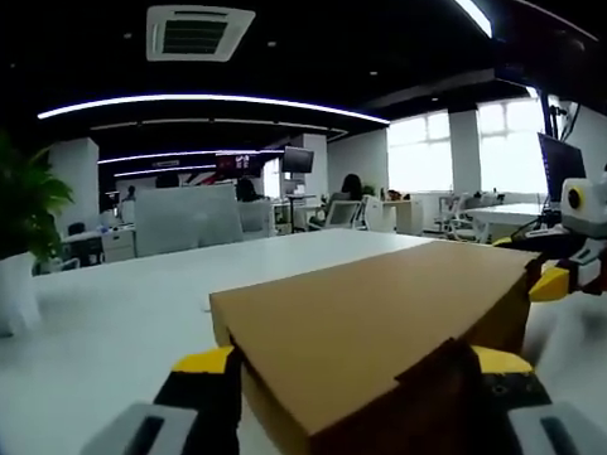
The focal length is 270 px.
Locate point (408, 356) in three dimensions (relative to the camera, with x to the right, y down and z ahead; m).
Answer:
(0.041, 0.053, 0.094)

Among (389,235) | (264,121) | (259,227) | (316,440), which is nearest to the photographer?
(316,440)

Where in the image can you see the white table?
(90, 334)

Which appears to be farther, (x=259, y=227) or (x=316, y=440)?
(x=259, y=227)

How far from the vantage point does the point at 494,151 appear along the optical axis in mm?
3738

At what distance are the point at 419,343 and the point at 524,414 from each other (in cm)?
6.2

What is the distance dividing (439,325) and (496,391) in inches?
2.26

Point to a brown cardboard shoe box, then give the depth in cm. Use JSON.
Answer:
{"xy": [366, 334], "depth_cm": 11.5}

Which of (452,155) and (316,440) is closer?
(316,440)

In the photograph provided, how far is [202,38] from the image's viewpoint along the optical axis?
1.89m

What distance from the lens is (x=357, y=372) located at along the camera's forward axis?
0.290ft

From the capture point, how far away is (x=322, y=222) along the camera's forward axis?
3181 millimetres

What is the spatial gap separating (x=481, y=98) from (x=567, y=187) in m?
5.12

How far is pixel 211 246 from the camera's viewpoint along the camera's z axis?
102.3cm

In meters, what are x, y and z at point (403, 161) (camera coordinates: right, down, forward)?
(2.162, -1.473, 5.455)

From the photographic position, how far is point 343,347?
0.350ft

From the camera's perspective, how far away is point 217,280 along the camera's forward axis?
0.55 m

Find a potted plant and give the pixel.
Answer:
(1, 219)

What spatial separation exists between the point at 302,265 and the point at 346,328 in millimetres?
513

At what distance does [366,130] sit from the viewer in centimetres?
585.7
